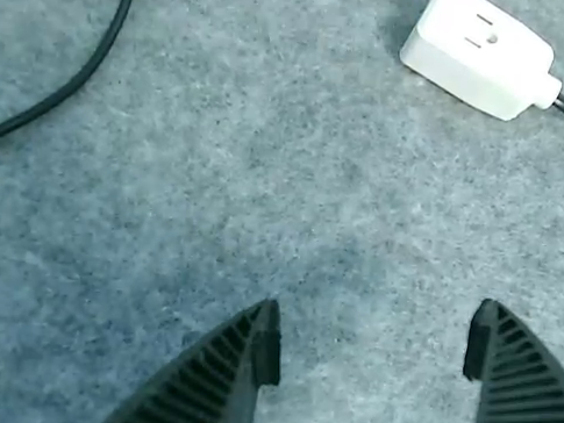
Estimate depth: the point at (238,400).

Approx. 10 cm.

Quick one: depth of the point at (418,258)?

Approx. 17 cm.

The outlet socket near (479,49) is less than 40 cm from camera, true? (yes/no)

Yes.

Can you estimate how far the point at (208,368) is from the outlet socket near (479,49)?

Approx. 14 cm.

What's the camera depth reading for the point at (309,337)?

Approx. 16 cm.

